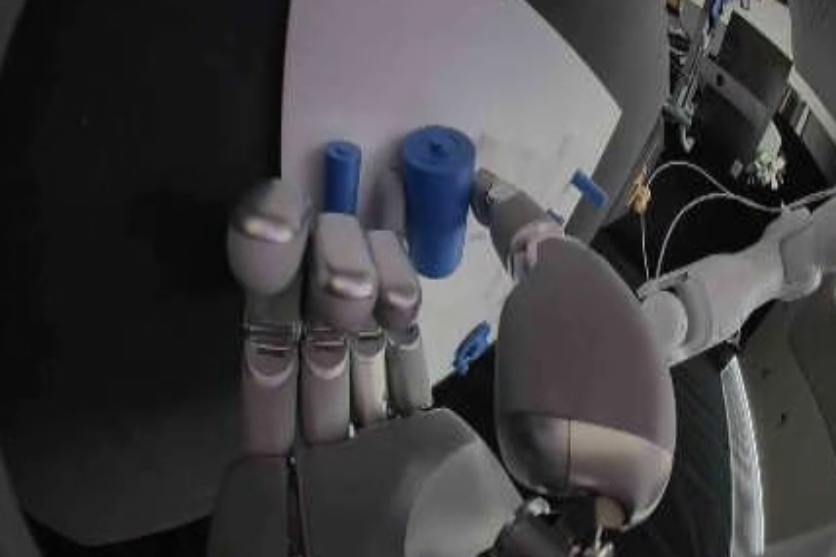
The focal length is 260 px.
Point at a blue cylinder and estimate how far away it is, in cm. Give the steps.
Pixel: (438, 163)
Opposite edges: (407, 202), (467, 202)
Size in pixels = 467 − 407 = 60 px
Real size ≈ 2.7 cm
Depth = focal length × real size ÷ size in pixels = 260 × 2.7 ÷ 60 = 11.7 cm
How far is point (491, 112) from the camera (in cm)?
13.9
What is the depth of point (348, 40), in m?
0.077
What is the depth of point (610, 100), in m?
0.234
